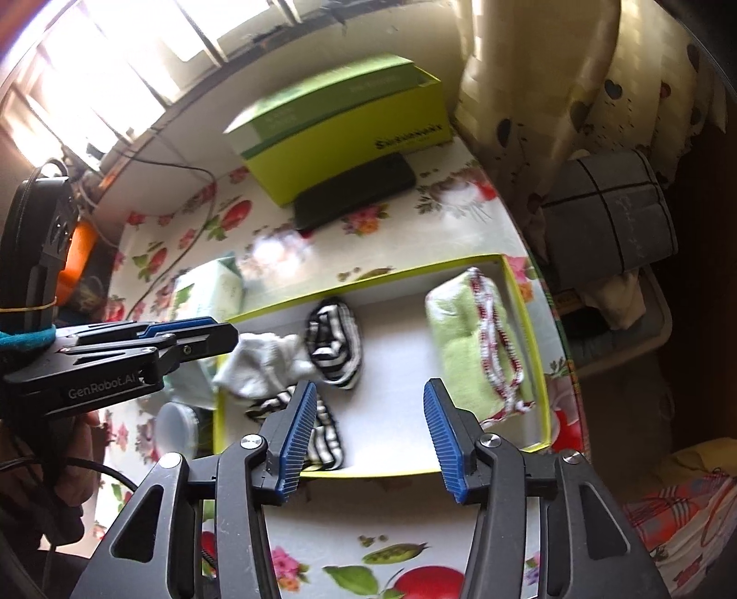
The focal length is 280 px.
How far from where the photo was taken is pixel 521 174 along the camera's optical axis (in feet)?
1.136

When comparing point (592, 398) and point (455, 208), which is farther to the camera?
point (592, 398)

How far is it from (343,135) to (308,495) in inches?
15.72

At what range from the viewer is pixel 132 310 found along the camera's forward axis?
0.459 meters

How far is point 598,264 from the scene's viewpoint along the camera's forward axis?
1.249 ft

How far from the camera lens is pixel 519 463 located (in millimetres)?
64

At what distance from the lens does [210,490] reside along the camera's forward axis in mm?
58

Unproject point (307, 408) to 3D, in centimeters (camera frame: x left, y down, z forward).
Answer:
(2.3, 3.6, 10.2)

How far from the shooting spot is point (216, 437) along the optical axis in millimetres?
226

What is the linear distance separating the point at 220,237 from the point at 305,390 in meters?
0.412

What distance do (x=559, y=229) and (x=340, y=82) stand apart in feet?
1.355

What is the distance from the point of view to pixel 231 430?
0.794 ft

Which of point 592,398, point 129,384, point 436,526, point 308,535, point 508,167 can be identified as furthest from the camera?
point 592,398

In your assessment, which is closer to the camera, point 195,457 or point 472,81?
point 195,457

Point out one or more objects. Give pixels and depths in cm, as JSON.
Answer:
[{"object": "folded green cloth", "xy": [465, 340], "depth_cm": 19.5}]

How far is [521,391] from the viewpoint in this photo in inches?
6.18

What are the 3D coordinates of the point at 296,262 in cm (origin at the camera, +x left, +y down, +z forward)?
(8.5, -6.1, 32.7)

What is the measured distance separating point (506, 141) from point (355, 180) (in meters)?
0.221
